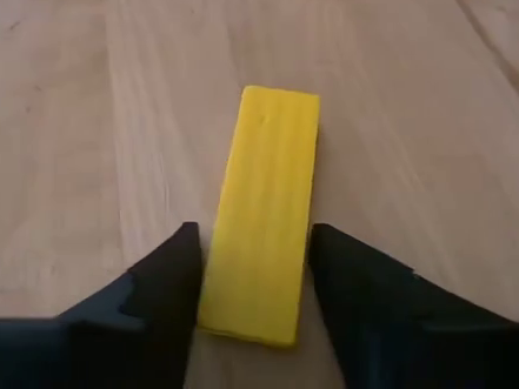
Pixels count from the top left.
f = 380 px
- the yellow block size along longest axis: 6.7 centimetres.
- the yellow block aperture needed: 2.2 centimetres.
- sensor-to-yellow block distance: 8.7 centimetres.
